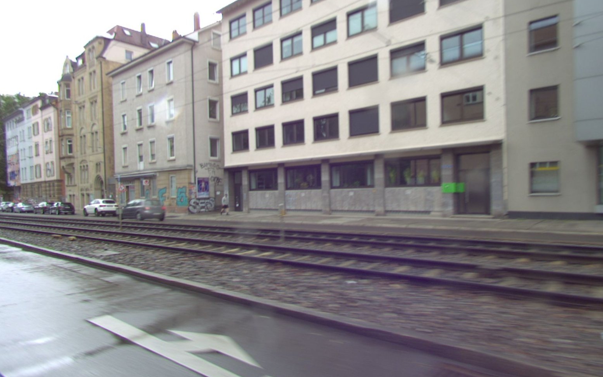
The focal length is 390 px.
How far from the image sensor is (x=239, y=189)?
32810 mm

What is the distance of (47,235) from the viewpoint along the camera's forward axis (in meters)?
16.5

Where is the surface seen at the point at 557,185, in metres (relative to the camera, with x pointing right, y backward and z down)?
(11.53, -17.18, -0.15)

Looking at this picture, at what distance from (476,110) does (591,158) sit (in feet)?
27.3

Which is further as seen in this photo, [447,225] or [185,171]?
[185,171]

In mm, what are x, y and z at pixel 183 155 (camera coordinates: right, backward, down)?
(-10184, -34012, -2759)

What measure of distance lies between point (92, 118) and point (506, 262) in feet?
166

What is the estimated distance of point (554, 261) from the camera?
7.80m

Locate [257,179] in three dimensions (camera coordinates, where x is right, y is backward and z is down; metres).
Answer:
(-3.48, -30.83, -0.69)

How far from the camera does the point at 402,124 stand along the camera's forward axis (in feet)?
81.0

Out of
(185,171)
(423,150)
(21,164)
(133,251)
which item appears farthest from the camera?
(21,164)

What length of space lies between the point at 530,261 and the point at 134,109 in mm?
39706

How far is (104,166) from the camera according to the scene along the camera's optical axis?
149 feet

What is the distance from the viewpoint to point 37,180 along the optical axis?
62116mm

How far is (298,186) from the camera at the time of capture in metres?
29.8

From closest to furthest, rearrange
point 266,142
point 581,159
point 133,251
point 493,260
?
1. point 493,260
2. point 133,251
3. point 581,159
4. point 266,142

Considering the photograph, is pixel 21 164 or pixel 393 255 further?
pixel 21 164

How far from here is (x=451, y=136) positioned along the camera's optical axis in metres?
20.1

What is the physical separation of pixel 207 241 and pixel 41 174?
6148 cm

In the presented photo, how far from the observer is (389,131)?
22539 mm

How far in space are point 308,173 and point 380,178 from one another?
896 centimetres

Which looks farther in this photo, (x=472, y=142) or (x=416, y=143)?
(x=416, y=143)

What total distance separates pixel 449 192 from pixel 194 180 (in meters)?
22.2
